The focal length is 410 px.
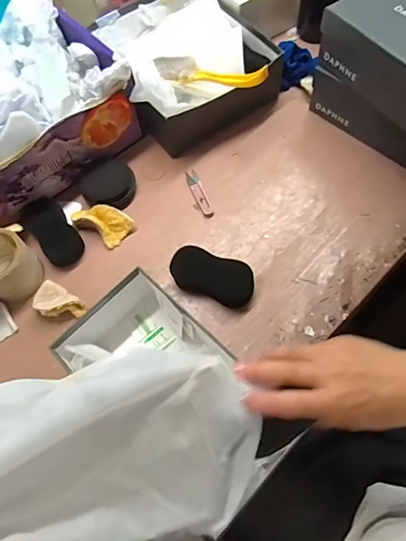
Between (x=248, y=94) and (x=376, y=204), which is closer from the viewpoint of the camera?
(x=376, y=204)

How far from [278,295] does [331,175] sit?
0.249 metres

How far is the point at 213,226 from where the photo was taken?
678mm

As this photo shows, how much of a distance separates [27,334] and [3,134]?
0.296 m

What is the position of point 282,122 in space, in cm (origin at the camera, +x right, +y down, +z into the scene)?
(15.3, -28.4, 76.9)

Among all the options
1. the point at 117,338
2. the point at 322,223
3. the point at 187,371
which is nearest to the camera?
the point at 187,371

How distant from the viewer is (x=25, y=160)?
0.614 metres

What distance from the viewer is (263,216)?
2.246 feet

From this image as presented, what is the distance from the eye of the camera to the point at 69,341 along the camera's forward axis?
1.915 ft

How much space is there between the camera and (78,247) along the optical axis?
2.198ft

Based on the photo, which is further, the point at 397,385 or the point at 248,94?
the point at 248,94

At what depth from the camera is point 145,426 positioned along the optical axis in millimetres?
309

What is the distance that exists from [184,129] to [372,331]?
2.452 ft

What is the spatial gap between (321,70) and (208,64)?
247 millimetres

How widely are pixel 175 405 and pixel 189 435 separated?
0.084 feet

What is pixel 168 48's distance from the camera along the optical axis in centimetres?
83.4

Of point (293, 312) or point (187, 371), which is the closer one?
point (187, 371)

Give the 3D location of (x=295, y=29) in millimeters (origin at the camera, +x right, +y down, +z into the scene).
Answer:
(198, -518, 853)

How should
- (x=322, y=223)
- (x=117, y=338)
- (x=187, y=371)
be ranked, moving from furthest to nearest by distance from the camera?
1. (x=322, y=223)
2. (x=117, y=338)
3. (x=187, y=371)

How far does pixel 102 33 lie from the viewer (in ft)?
2.395

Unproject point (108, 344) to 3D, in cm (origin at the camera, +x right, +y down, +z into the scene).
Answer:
(-13.8, 10.8, 60.1)

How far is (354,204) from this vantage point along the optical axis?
2.234 feet

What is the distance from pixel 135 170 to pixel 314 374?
0.519 metres
